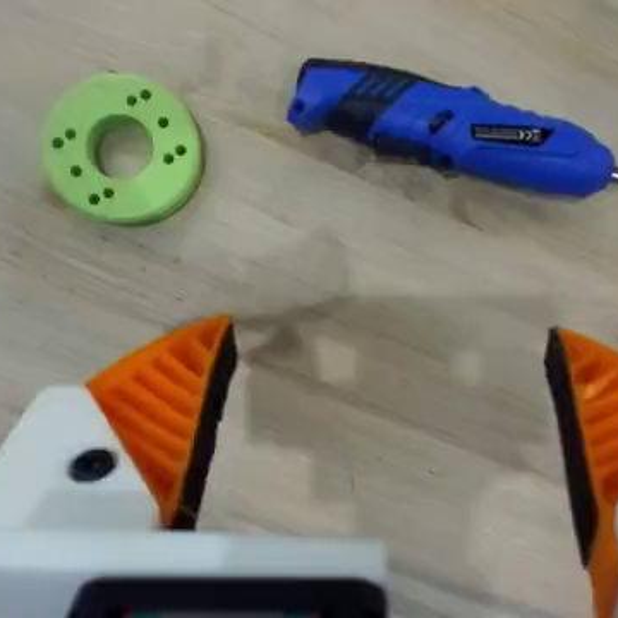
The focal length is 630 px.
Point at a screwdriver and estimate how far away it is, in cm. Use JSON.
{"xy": [450, 131], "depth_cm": 37.2}
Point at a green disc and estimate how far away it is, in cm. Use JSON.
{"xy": [124, 146], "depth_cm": 38.2}
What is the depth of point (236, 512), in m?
0.39
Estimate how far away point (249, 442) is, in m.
0.39
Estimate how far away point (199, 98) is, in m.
0.39
